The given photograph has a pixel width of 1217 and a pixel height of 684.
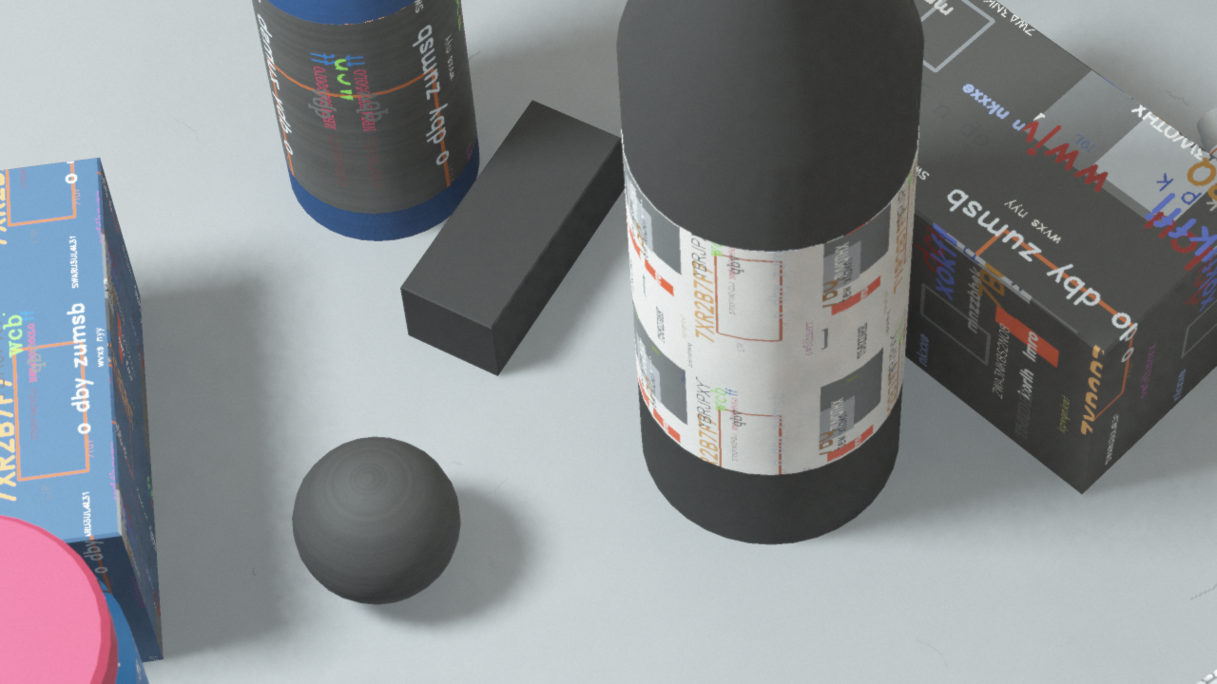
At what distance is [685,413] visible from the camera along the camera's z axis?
908 millimetres

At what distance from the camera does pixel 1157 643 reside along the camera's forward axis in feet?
3.053

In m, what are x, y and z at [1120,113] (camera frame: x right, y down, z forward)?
(0.145, -0.065, 0.936)

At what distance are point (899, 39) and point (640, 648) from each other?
0.219m

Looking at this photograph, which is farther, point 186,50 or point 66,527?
point 186,50

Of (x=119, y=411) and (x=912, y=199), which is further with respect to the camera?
(x=119, y=411)

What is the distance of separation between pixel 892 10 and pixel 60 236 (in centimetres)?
26.5

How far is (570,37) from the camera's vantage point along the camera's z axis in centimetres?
105.6

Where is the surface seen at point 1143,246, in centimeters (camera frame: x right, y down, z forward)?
(14.7, -2.6, 91.2)

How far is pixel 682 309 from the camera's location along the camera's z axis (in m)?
0.864

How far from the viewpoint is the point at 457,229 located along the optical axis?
3.230 feet

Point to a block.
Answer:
(513, 237)

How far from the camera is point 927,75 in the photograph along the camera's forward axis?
37.26 inches

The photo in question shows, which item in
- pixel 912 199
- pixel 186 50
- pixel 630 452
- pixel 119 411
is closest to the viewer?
pixel 912 199

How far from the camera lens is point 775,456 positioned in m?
0.911

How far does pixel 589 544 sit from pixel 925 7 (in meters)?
0.184

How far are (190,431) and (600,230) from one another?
140 millimetres

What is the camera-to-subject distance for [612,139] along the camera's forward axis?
3.281ft
